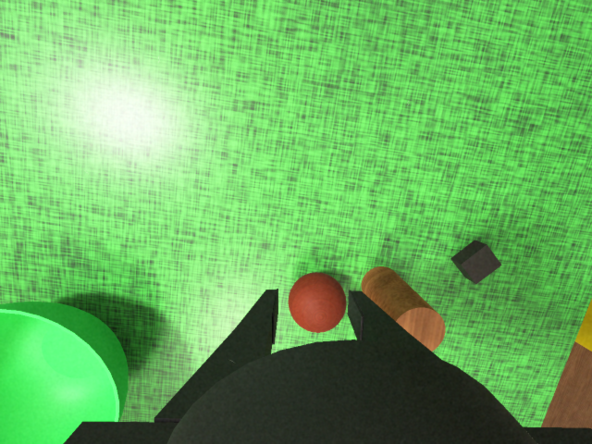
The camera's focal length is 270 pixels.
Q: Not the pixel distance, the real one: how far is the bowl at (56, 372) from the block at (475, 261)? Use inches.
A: 18.3 inches
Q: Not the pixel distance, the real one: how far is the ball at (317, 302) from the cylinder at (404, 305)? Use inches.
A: 2.8 inches
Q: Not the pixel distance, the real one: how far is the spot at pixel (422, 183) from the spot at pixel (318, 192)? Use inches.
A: 4.2 inches
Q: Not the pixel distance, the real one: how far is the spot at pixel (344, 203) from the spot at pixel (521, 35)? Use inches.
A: 8.8 inches
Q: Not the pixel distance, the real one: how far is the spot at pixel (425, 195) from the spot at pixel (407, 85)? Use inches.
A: 4.3 inches
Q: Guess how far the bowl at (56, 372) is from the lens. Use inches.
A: 11.6 inches
